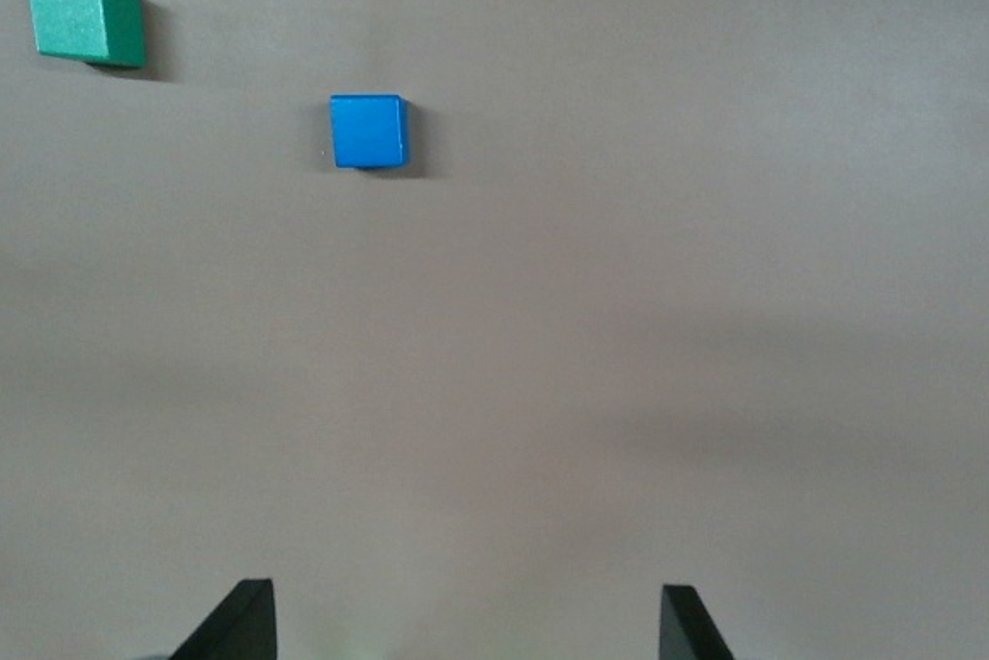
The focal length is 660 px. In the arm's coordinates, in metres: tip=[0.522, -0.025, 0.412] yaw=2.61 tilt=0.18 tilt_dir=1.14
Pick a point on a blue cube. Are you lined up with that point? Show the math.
Blue cube: pixel (368, 121)
Where the gripper would land: (491, 289)
Gap right in the image ≈ -0.084 m
Gap up in the image ≈ 0.134 m
Image right, in the arm's axes = (cos(yaw), sin(yaw)) = (cos(2.61), sin(2.61)) = (-0.862, 0.507)
Image up, in the arm's axes = (-sin(yaw), cos(yaw)) = (-0.507, -0.862)
Move = gap right · image right + gap up · image up = -0.084 · (-0.862, 0.507) + 0.134 · (-0.507, -0.862) = (0.004, -0.158) m
Target = tip + move = (0.522, -0.025) + (0.004, -0.158) = (0.526, -0.183) m
Length of the move = √(0.004² + (-0.158)²) = 0.158 m
Lined up (within 0.02 m)? 0.158 ≥ 0.02, so no
